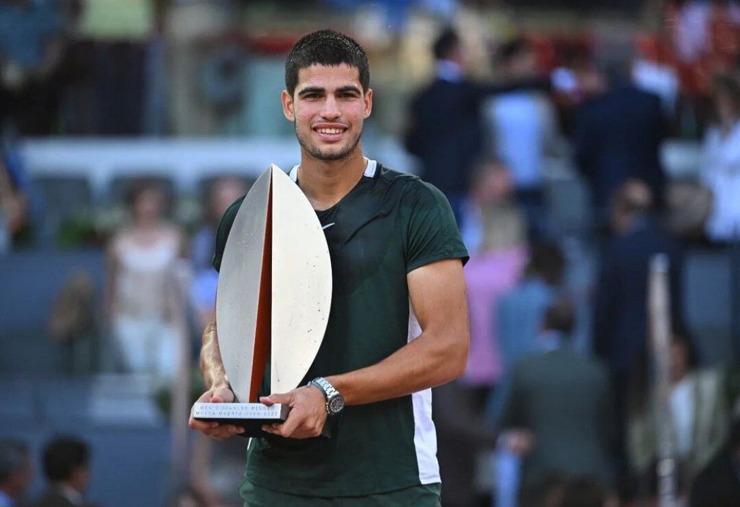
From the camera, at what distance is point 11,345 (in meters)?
24.7

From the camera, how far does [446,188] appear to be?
2287 centimetres

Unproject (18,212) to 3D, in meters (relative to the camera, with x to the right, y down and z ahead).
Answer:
(-2.89, -0.34, 26.56)

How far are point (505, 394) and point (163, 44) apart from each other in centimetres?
1200

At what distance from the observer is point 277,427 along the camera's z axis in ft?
24.6

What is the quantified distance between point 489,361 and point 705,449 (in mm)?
1628

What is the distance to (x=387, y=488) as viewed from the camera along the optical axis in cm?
807

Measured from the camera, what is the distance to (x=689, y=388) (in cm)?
1958

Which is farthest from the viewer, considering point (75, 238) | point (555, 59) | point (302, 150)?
point (555, 59)

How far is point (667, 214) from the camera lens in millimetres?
24219

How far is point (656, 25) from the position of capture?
33187 mm

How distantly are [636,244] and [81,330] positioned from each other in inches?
211

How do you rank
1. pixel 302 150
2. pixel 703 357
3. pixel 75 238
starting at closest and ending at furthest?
pixel 302 150 → pixel 703 357 → pixel 75 238

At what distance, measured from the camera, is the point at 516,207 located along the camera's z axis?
24.0 m

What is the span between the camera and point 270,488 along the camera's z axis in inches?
320

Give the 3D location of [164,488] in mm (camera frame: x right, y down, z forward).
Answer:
(-1362, 1557, 21328)

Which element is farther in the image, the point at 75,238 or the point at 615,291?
the point at 75,238

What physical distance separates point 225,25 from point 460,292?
23.4 metres

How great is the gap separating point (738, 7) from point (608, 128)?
5.85 meters

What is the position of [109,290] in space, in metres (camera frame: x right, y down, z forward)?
(-1.89, 0.27, 23.36)

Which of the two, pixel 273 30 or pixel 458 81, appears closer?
pixel 458 81

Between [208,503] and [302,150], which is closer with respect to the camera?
[302,150]

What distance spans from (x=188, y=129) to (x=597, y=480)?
48.3 ft
